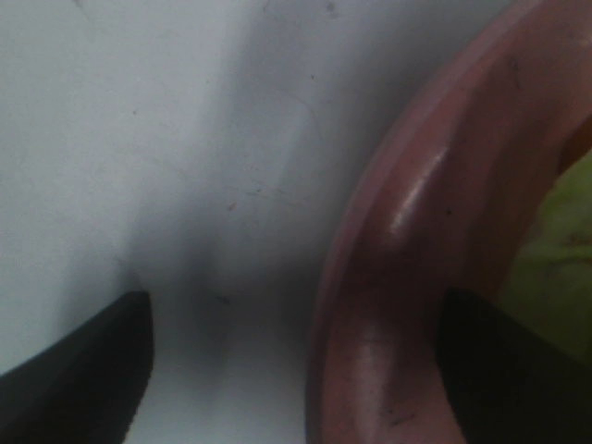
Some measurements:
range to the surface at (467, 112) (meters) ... 0.104
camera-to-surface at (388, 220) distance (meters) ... 0.108
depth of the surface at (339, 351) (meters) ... 0.115
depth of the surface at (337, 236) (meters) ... 0.123
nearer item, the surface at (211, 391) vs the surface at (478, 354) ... surface at (478, 354)
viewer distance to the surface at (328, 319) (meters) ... 0.114
